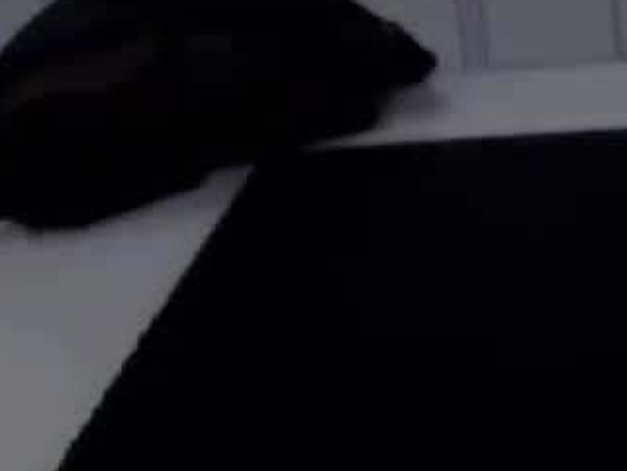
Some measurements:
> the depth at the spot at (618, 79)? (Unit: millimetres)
1039 millimeters.
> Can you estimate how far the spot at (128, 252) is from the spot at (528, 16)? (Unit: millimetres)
2921 millimeters.
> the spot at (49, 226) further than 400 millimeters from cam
Yes.
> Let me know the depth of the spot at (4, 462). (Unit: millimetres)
551 millimeters.
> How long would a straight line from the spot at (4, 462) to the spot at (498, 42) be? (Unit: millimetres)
3201 millimeters.
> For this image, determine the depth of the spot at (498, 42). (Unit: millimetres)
3554 millimeters.
